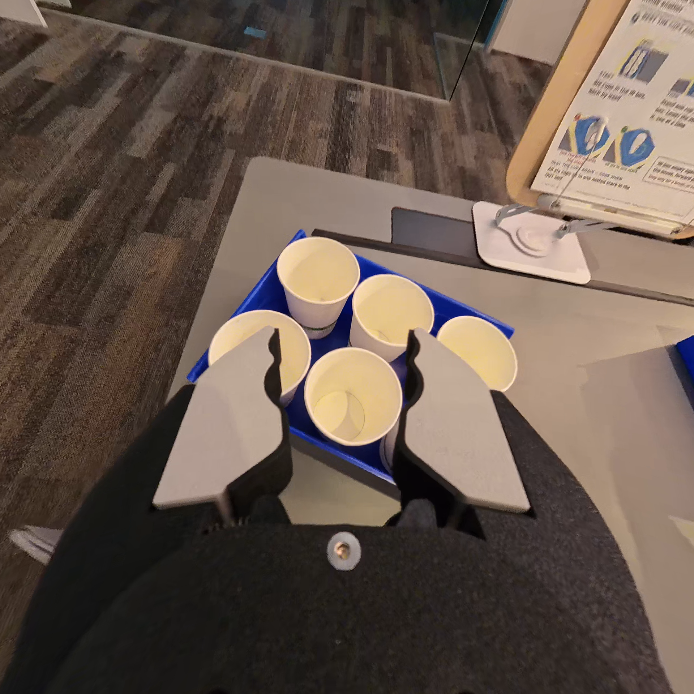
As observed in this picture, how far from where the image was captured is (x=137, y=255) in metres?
1.24

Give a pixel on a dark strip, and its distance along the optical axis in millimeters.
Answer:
(432, 232), 536 millimeters

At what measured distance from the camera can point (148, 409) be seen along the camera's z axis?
980mm

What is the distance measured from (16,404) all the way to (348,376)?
1.22 metres

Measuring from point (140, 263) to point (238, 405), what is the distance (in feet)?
4.79

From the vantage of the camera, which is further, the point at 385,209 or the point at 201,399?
the point at 385,209

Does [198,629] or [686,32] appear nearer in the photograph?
[198,629]

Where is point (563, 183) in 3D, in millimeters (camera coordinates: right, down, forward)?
(285, -215, 384)

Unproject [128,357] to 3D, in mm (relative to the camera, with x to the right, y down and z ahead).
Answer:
(-785, 37, 1045)

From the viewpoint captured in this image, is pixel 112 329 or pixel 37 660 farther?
pixel 112 329

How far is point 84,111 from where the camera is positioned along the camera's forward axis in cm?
158.6

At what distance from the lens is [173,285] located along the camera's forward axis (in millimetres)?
1201

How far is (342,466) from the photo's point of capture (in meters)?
0.34

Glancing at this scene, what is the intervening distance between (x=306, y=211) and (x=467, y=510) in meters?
0.53

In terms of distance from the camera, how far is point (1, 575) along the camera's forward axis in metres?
0.76

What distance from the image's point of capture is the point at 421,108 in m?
2.20

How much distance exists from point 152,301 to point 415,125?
6.859 feet

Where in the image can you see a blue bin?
(341, 452)

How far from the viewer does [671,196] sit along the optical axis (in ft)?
1.30

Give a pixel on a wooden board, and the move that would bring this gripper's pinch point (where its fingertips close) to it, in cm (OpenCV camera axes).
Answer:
(561, 85), offset (24.1, -28.5, 18.2)
